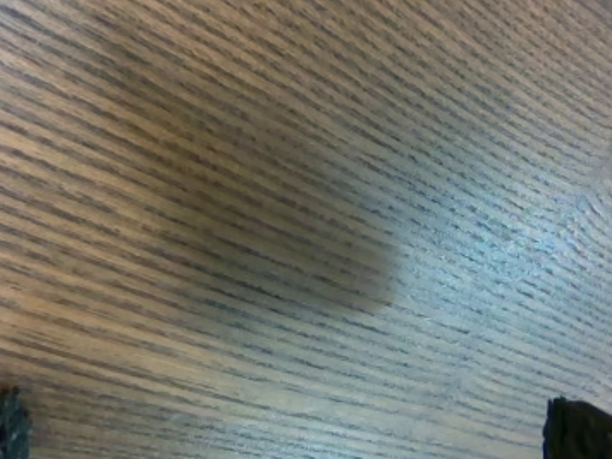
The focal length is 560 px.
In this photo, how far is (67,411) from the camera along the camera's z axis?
100 mm

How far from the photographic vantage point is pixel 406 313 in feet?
0.382

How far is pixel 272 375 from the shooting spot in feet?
0.365

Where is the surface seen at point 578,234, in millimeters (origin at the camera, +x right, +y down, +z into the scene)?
(60, 1, 124)

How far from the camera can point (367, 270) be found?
0.358 feet

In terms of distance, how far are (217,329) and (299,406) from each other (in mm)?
27

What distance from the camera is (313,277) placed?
10.6 centimetres

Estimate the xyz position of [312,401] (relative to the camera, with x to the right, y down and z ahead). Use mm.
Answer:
(1, 36, 117)

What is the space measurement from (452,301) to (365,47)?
57mm

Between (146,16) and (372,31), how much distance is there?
3.6 cm

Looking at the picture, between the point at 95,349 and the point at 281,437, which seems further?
the point at 281,437

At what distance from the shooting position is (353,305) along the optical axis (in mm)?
111

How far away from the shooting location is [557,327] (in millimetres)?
133

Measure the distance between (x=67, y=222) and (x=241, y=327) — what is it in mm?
37

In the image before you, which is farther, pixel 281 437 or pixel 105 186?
pixel 281 437

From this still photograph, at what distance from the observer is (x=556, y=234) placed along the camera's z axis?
0.122 m

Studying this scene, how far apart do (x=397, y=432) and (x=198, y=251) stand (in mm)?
67

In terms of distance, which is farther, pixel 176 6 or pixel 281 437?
pixel 281 437

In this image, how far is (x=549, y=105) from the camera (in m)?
0.109

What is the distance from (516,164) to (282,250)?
1.97 inches

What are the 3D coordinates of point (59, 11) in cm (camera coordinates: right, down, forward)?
(-3.4, -3.0, 7.6)
